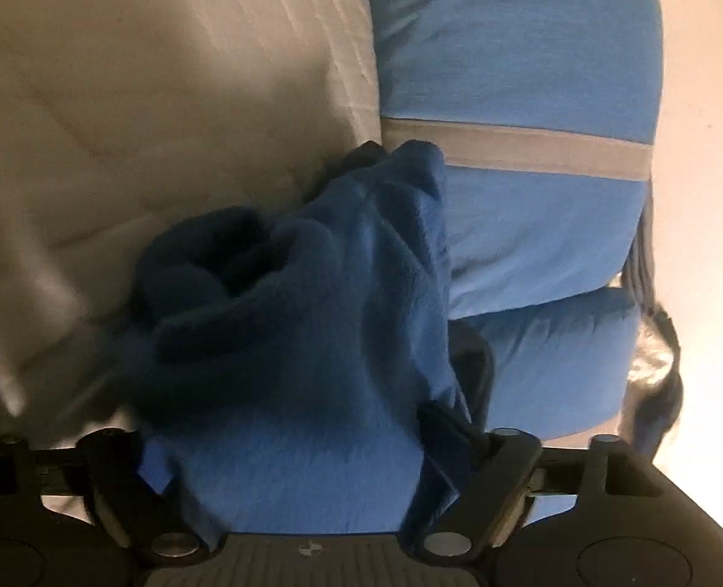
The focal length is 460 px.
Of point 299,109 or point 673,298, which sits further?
point 673,298

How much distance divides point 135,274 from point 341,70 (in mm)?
239

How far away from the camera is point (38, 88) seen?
0.082 meters

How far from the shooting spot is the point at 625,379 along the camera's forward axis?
0.514 m

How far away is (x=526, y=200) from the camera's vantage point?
15.60 inches

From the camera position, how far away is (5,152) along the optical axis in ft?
0.252

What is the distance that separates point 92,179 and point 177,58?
0.059m

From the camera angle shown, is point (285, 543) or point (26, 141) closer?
point (285, 543)

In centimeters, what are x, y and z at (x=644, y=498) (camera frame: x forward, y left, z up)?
(6.6, -5.3, -3.6)

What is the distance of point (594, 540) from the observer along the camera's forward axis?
0.190 ft

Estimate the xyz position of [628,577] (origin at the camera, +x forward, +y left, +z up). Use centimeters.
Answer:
(4.8, -4.0, -4.0)

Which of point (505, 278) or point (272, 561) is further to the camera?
point (505, 278)

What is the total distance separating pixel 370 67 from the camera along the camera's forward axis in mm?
350

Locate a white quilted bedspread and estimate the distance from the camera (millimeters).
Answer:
(33,107), 82 millimeters

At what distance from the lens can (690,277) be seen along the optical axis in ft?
2.337

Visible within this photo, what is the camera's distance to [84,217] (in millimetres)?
104

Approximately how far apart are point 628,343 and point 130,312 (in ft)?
1.792

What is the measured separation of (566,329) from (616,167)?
0.189 metres
